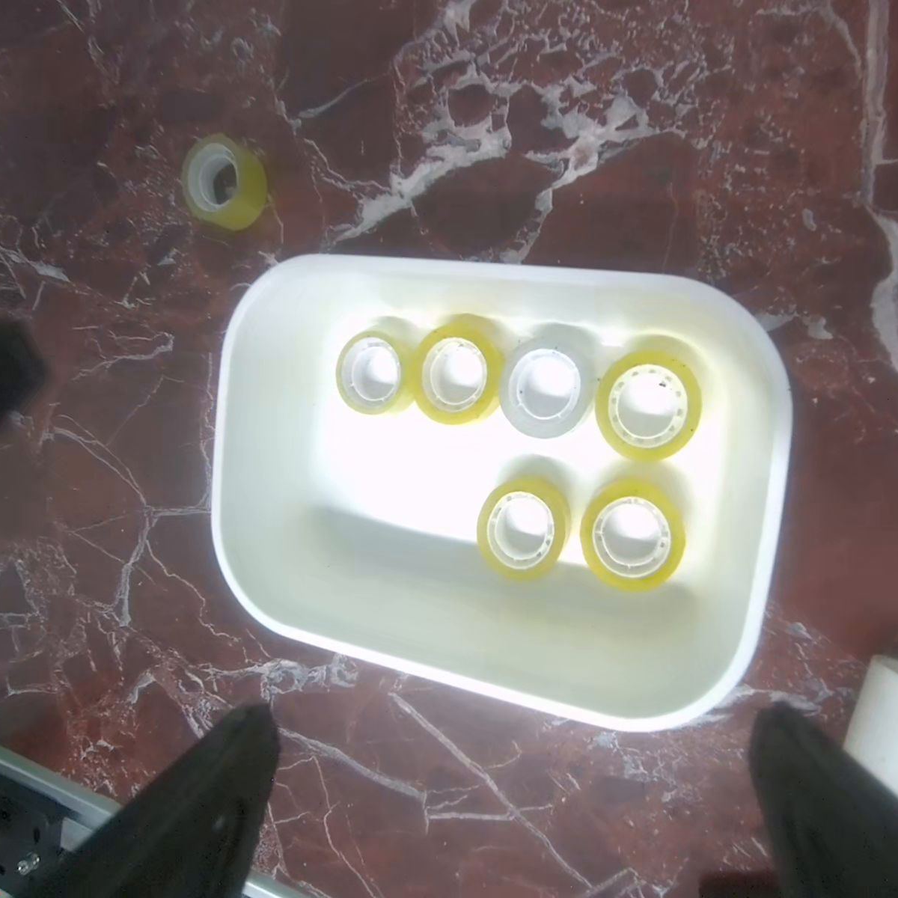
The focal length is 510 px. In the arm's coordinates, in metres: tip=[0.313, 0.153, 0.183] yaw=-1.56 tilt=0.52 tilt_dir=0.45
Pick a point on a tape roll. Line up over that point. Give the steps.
Tape roll: at (225, 182)
Spot straight below the gripper: (587, 555)
Error right in the image ≈ -0.224 m
Error up in the image ≈ 0.198 m
Image right, in the arm's axes = (cos(yaw), sin(yaw)) = (cos(-1.56), sin(-1.56)) = (0.011, -1.000)
Image up, in the arm's axes = (-sin(yaw), cos(yaw)) = (1.000, 0.011)
Move = error right * image right + error up * image up = -0.224 * (0.011, -1.000) + 0.198 * (1.000, 0.011) = (0.196, 0.226) m
Target = tip + move = (0.313, 0.153) + (0.196, 0.226) = (0.509, 0.379) m
Length of the move = sqrt(0.196^2 + 0.226^2) = 0.299 m
Already lined up (within 0.02 m)? 0.299 >= 0.02, so no
